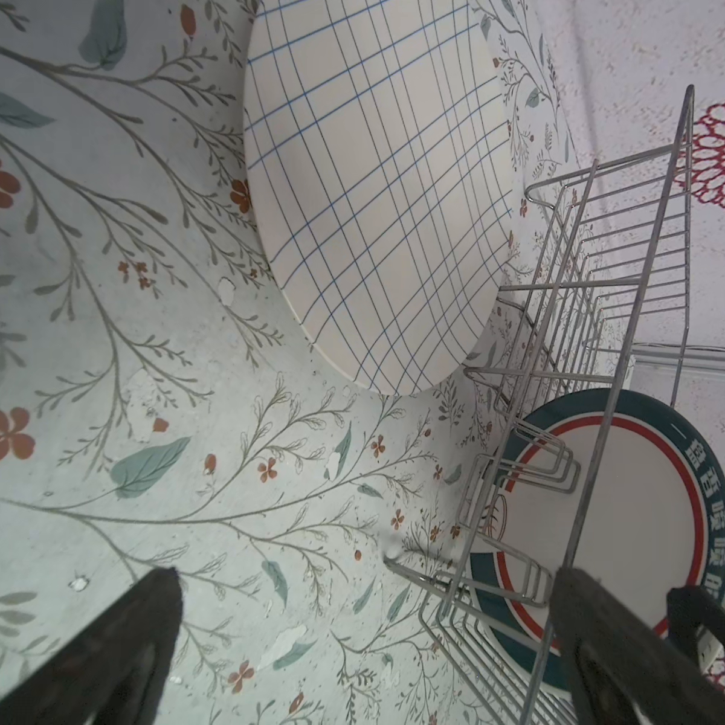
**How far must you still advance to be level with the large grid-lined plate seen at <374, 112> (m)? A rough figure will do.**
0.21 m.

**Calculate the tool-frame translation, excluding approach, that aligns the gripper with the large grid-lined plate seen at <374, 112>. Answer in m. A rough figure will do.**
Right: 0.01 m and up: 0.10 m.

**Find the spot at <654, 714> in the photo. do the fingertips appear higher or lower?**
Higher.

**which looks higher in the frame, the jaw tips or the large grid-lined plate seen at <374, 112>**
The large grid-lined plate seen at <374, 112>.

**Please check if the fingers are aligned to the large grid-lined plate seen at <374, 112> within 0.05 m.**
No.

